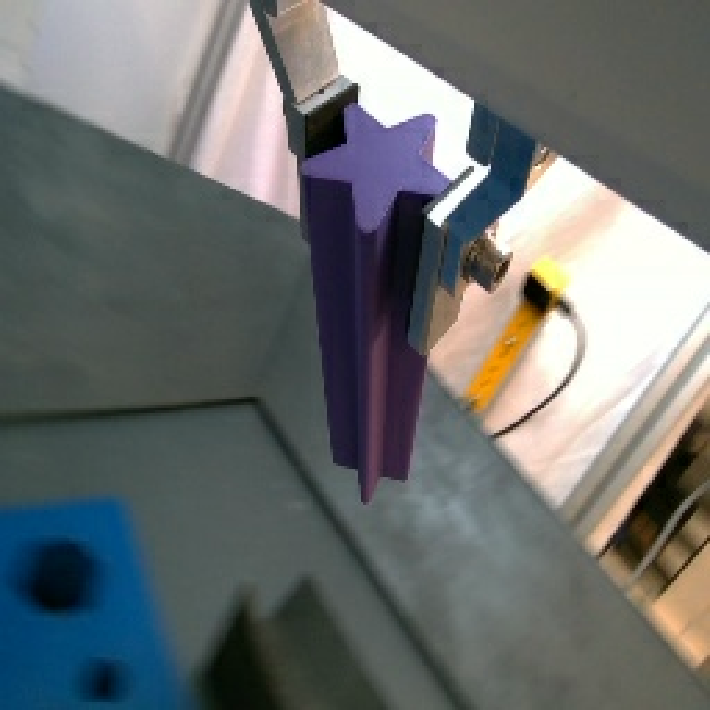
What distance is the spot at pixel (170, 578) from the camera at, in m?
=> 0.348 m.
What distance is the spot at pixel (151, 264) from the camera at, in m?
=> 0.457 m.
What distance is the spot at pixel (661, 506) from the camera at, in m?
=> 3.058 m.
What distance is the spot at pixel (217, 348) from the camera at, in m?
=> 0.529 m.
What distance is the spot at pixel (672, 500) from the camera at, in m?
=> 3.023 m.
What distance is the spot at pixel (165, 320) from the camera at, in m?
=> 0.469 m.
